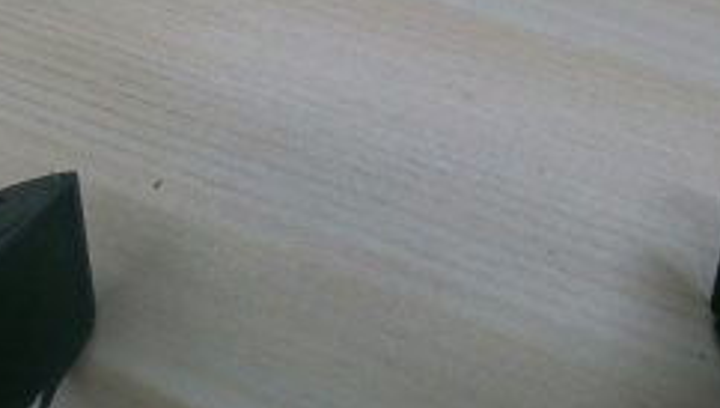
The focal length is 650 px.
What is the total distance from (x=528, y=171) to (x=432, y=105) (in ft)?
0.06

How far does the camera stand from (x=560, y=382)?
94mm

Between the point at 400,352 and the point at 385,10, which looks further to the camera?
the point at 385,10

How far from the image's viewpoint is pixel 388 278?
10.0 cm

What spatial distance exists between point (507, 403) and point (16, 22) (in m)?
0.11

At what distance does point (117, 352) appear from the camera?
0.09 m

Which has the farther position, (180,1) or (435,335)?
(180,1)

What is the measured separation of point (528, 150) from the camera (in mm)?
109

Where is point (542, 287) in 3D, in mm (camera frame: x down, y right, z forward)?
(12, 28, 100)

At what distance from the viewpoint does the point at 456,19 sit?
0.12m

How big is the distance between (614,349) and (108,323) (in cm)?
7.4

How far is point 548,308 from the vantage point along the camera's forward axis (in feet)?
0.32

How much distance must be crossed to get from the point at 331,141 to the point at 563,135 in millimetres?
39

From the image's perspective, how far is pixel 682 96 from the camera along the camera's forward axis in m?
0.11

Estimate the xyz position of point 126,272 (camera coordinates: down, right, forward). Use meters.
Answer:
(0.010, -0.036, 0.099)

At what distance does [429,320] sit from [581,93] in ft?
0.16

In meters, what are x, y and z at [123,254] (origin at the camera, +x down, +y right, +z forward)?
(0.008, -0.037, 0.100)

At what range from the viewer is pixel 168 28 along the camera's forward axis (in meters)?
0.12

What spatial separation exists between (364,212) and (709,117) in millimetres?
62

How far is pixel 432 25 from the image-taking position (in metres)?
0.12
